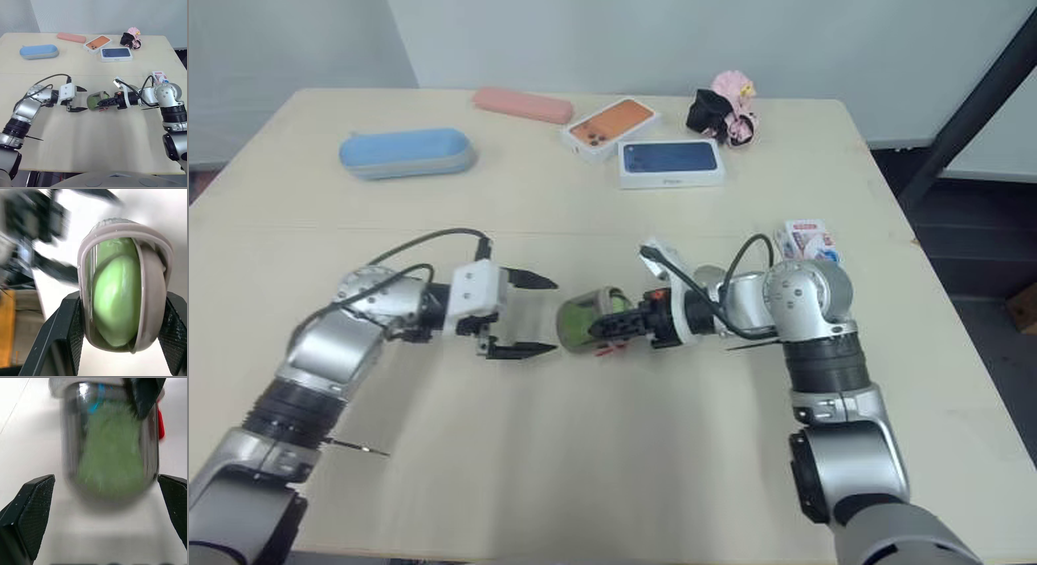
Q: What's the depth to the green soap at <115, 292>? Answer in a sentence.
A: The distance between the camera and the green soap at <115, 292> comes out to 6.0 centimeters.
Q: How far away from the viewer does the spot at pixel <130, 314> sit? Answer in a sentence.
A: As far as I can tell, the spot at pixel <130, 314> is 6.1 centimeters from the camera.
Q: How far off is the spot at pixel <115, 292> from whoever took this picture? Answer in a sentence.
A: From the lens, the spot at pixel <115, 292> is about 6.0 centimeters away.
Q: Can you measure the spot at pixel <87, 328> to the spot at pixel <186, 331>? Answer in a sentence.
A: Between the spot at pixel <87, 328> and the spot at pixel <186, 331>, the distance is 4.4 centimeters.
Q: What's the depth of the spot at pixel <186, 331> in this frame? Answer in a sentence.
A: From where the picture was taken, the spot at pixel <186, 331> is about 5.5 centimeters away.
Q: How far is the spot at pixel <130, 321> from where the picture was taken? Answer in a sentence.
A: The spot at pixel <130, 321> has a depth from the camera of 6.3 centimeters.
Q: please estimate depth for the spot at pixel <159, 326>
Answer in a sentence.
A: From the viewpoint of this photo, the spot at pixel <159, 326> is 6.4 centimeters away.
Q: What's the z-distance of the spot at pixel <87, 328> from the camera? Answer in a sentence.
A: The spot at pixel <87, 328> lies at roughly 7.6 centimeters from the camera.
